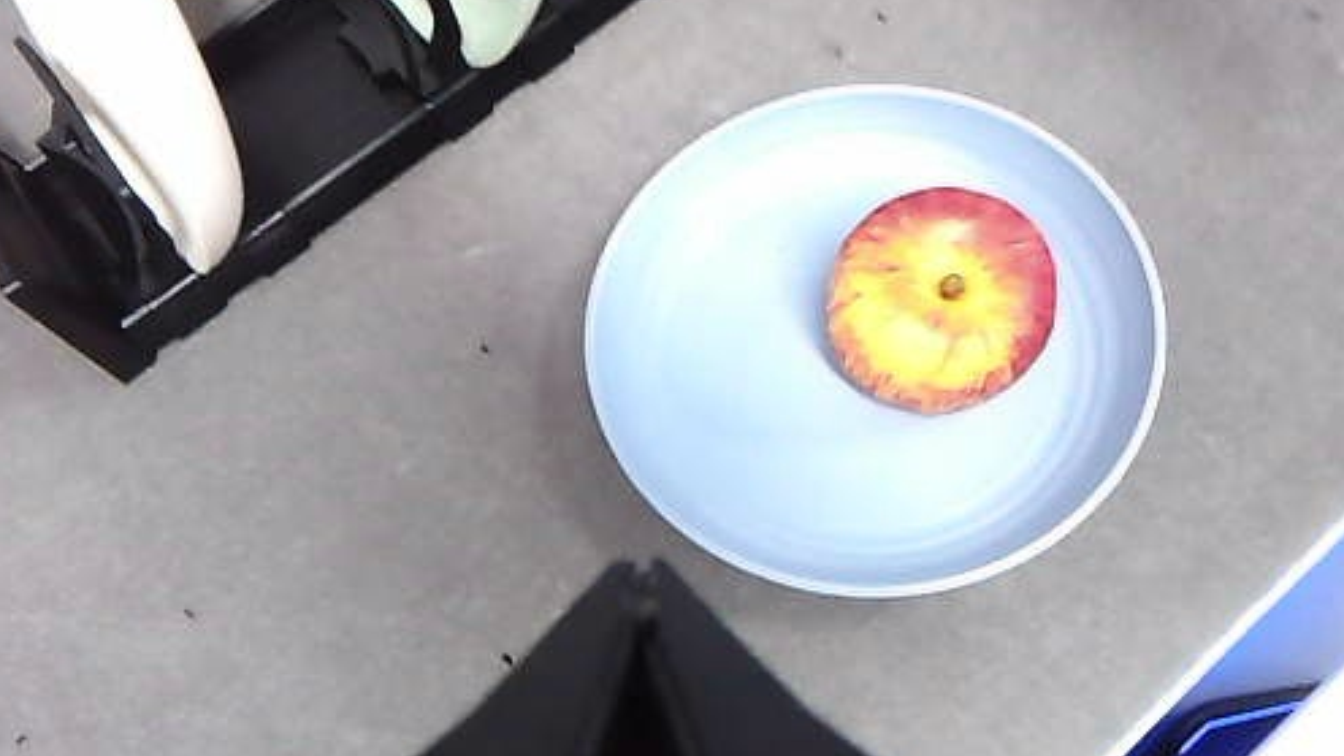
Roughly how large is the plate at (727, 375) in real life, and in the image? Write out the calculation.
Physical size ≈ 19.9 cm
Edges: (583, 341), (1166, 341)
Size in the image = 1166 − 583 = 583 px
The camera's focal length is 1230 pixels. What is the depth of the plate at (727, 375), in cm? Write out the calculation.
Distance = focal length × physical size ÷ size in the image = 1230 × 19.9 ÷ 583 = 42.0 cm
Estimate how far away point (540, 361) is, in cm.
47.2
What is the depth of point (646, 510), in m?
0.44
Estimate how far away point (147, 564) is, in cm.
46.5
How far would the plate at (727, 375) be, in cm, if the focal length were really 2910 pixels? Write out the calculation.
Distance = focal length × physical size ÷ size in the image = 2910 × 19.9 ÷ 583 = 99.3 cm
